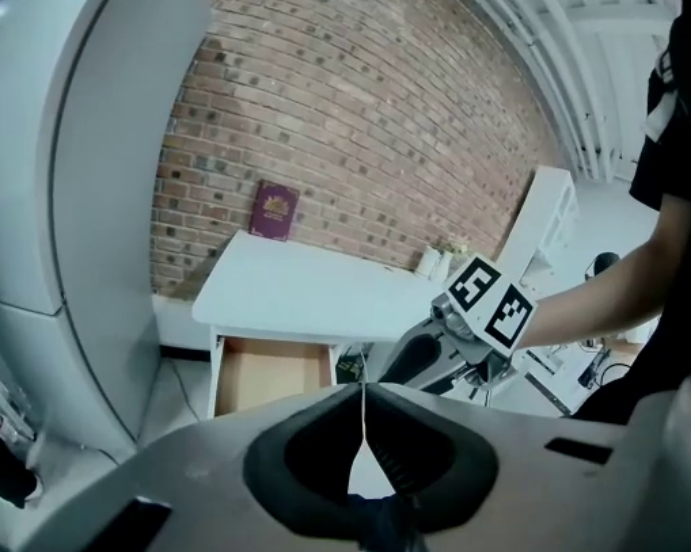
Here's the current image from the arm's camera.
the surface at column 535, row 281 z distance from camera - 1.58 meters
measured distance the surface at column 511, row 304 to the surface at column 410, row 201 - 0.99 meters
the surface at column 247, row 299 distance from viewpoint - 0.43 meters
